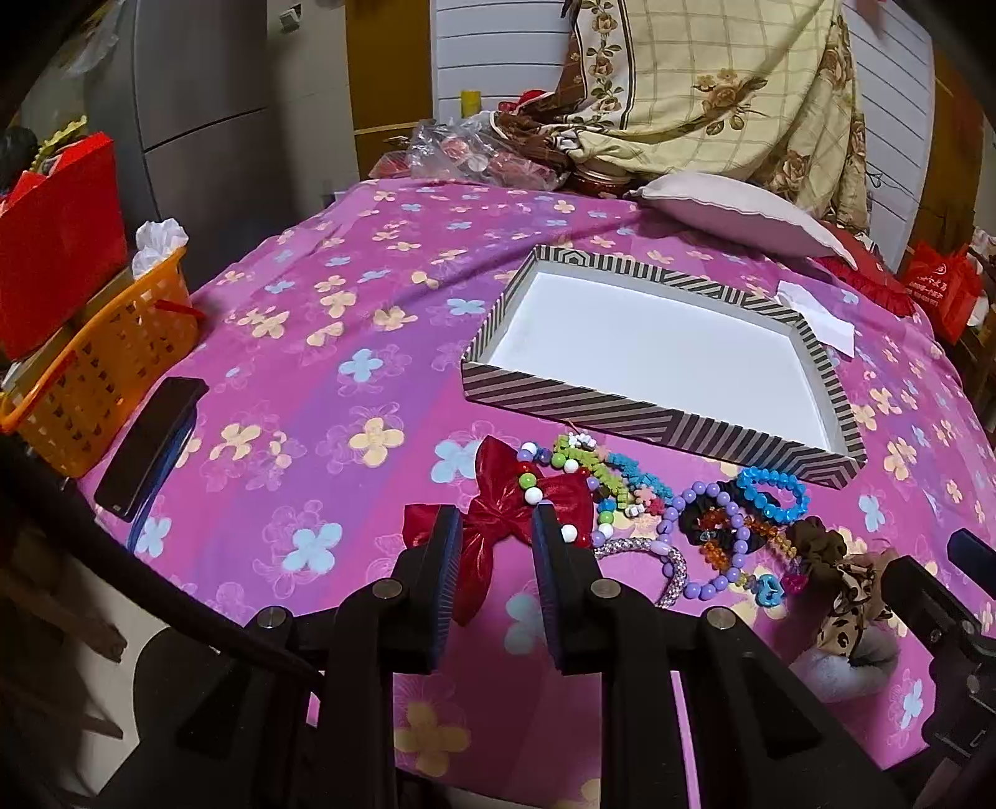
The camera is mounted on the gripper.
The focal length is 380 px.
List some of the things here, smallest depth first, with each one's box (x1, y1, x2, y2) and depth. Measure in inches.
silver braided headband: [593, 538, 688, 609]; 6.9 in
purple bead bracelet: [655, 481, 750, 601]; 7.7 in
red bow: [403, 436, 593, 626]; 8.1 in
blue bead bracelet: [736, 467, 811, 524]; 8.3 in
striped box lid: [461, 246, 867, 489]; 10.5 in
white pillow: [634, 171, 857, 269]; 17.5 in

